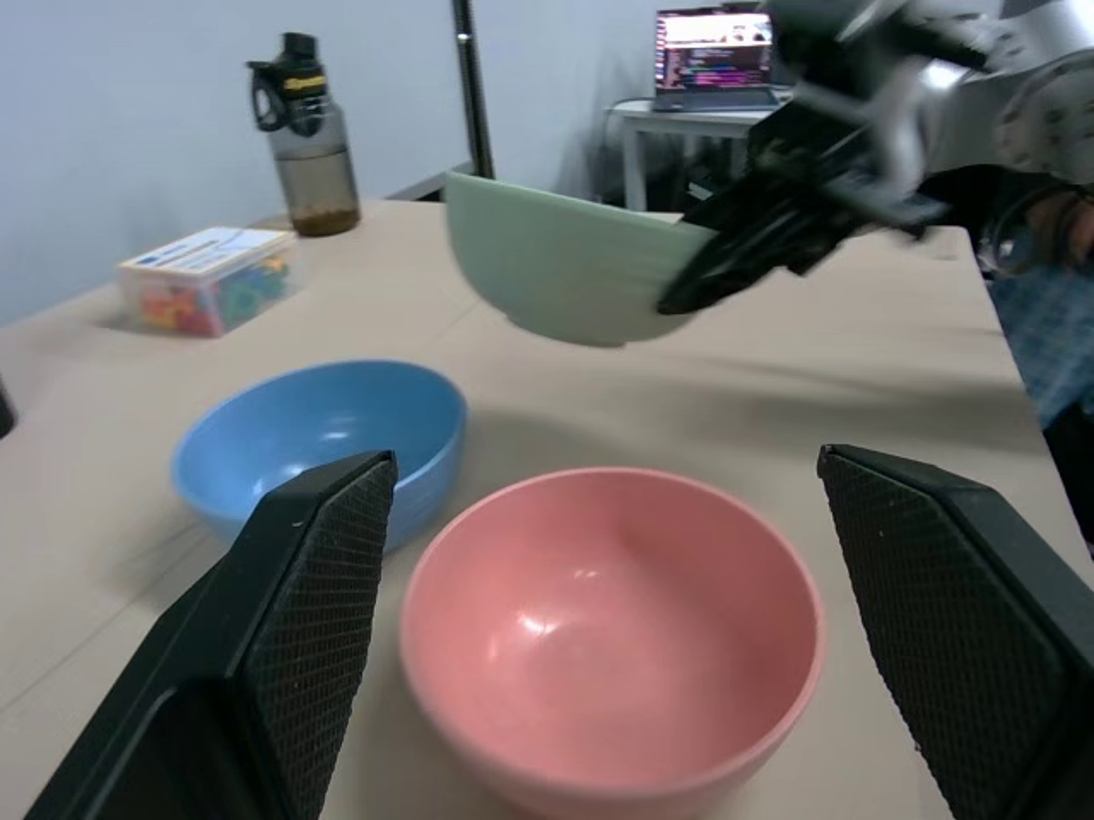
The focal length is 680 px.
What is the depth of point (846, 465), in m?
0.09
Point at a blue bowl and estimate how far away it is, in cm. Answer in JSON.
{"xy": [313, 417], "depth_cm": 36.2}
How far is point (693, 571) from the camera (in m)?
0.27
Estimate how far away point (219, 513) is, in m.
0.26
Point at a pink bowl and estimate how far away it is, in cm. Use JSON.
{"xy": [612, 636], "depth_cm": 26.6}
